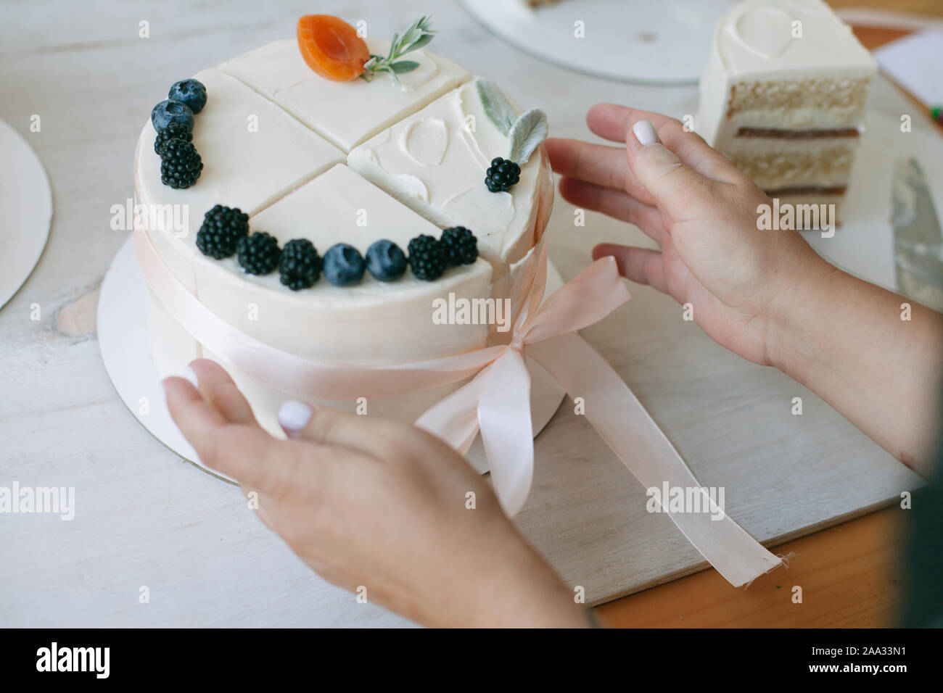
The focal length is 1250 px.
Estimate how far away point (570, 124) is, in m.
0.72
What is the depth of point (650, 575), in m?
0.54
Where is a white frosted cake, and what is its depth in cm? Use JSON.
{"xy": [336, 201], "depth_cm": 51.2}
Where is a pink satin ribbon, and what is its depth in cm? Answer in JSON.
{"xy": [493, 393], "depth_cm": 52.1}
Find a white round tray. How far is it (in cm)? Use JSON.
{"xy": [151, 388], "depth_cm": 57.0}
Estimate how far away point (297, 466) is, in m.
0.44
